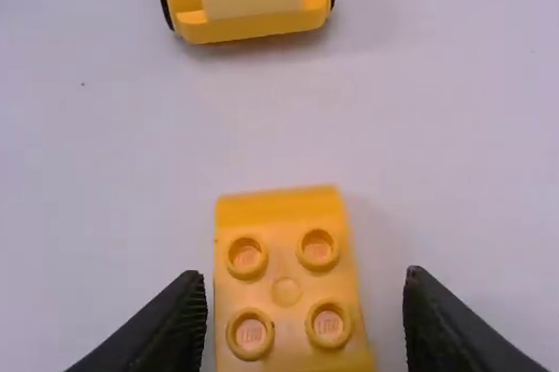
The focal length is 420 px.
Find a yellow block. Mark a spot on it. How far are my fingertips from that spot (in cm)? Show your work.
Where the fingertips would meet: pixel (303, 292), depth ~ 9.5 cm
Yellow block: pixel (291, 331), depth ~ 8.6 cm
Forward = object depth - fingertip depth = 8.6 - 9.5 = -0.9 cm
Right of the fingertips ~ -0.3 cm
Down from the fingertips ~ 0.5 cm
Straight-line distance = sqrt(forward**2 + right**2 + down**2) = sqrt((-0.9)**2 + (-0.3)**2 + 0.5**2) = 1.1 cm
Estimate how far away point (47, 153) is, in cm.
13.4
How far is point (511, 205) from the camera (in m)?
0.125
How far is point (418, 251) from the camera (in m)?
0.118
